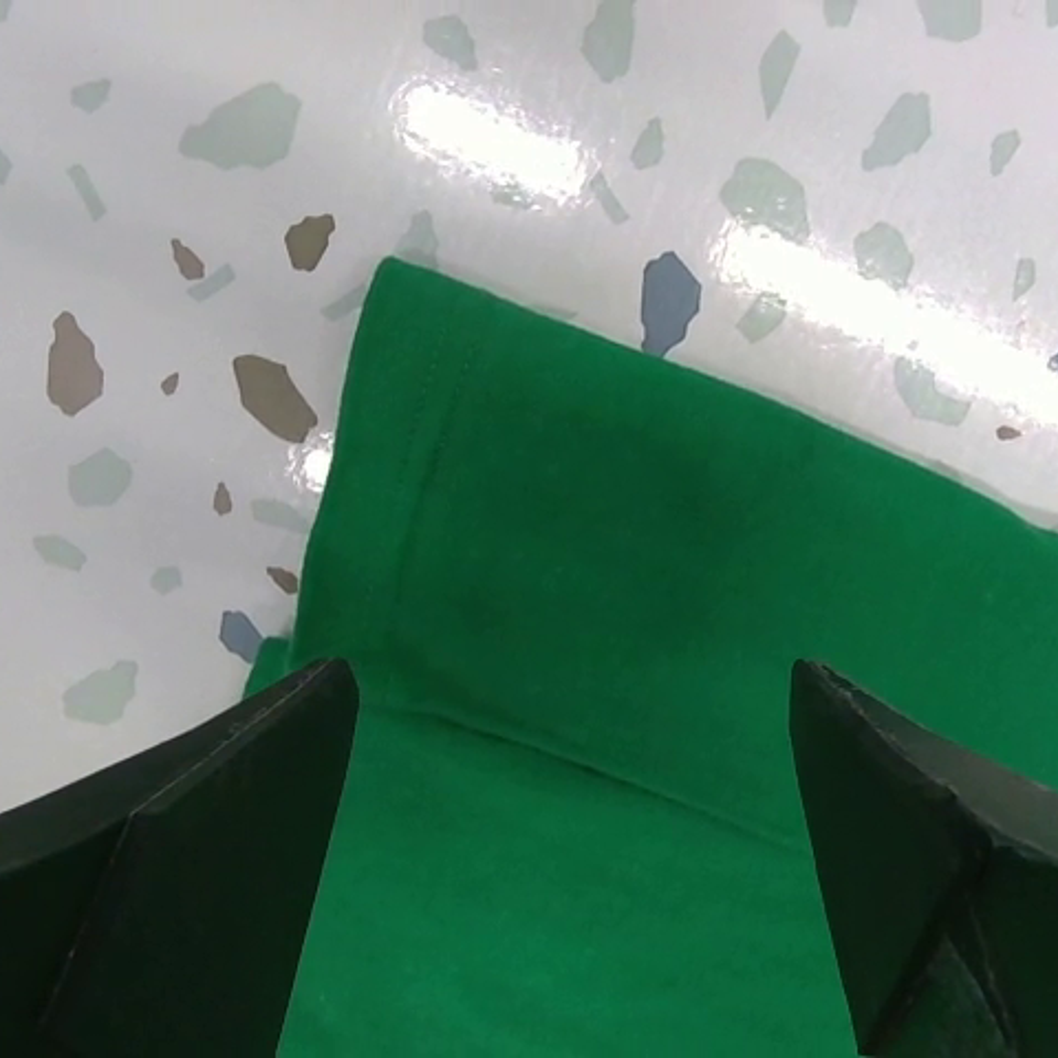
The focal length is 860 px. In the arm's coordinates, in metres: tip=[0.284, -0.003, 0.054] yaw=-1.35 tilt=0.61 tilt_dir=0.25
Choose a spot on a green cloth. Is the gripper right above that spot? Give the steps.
Green cloth: pixel (580, 549)
Where the gripper would land: (580, 602)
Error right in the image ≈ 0.001 m
Error up in the image ≈ 0.012 m
Image right, in the arm's axes = (cos(yaw), sin(yaw)) = (cos(-1.35), sin(-1.35)) = (0.219, -0.976)
Image up, in the arm's axes = (-sin(yaw), cos(yaw)) = (0.976, 0.219)
Move = error right × image right + error up × image up = 0.001 × (0.219, -0.976) + 0.012 × (0.976, 0.219) = (0.012, 0.002) m
New position = tip + move = (0.284, -0.003) + (0.012, 0.002) = (0.296, -0.001) m
Length of the move = √(0.012² + 0.002²) = 0.012 m
Lined up (within 0.02 m)? 0.012 < 0.02, so yes
